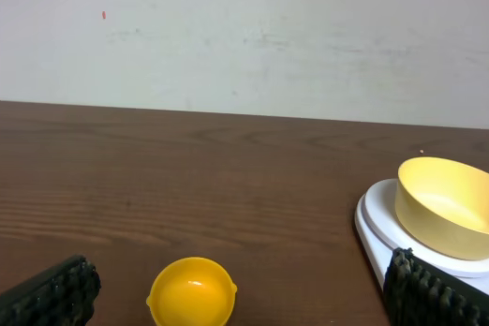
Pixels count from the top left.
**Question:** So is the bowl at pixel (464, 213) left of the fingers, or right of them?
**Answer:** Right!

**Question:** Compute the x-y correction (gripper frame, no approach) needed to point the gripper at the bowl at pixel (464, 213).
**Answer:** It's 242mm to the right and 120mm down in the gripper's frame.

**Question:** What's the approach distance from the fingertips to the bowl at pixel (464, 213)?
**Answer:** It's 203mm.

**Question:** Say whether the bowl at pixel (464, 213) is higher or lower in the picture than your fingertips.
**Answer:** In the picture, the bowl at pixel (464, 213) appears higher than the fingertips.

